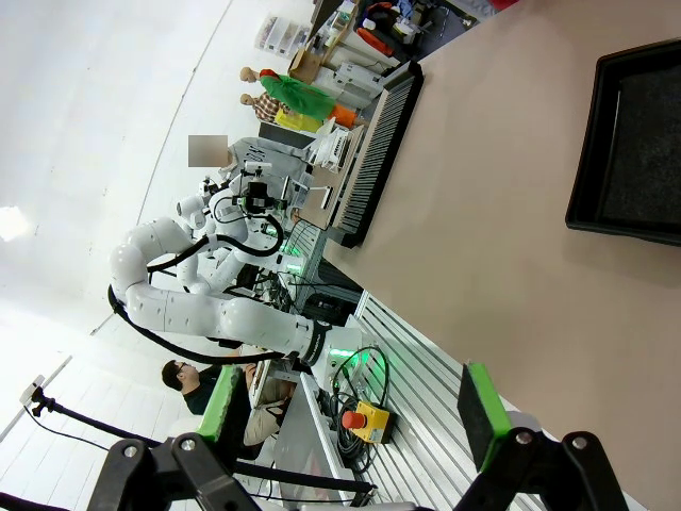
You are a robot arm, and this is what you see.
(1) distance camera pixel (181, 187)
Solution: Roughly 484 cm.
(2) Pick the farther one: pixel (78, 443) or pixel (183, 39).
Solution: Pixel (183, 39).
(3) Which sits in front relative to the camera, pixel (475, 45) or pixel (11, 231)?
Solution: Pixel (475, 45).
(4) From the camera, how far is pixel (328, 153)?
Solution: Roughly 243 cm.
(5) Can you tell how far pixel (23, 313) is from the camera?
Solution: Roughly 351 cm.
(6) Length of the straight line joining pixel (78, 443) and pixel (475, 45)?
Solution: Roughly 352 cm.
